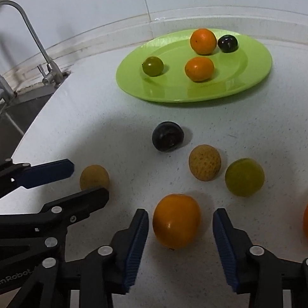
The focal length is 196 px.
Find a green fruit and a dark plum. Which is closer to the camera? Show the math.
Green fruit: pixel (244, 177), depth: about 12.8 cm
Dark plum: pixel (168, 135), depth: about 16.2 cm
Comparison: 12.8 < 16.2
Closer to the camera: green fruit
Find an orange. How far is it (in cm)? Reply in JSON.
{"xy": [177, 221], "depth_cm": 11.3}
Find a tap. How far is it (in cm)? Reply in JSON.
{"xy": [52, 73], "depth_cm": 32.7}
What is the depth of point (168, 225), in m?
0.113
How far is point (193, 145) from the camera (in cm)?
17.6
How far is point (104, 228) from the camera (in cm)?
14.5
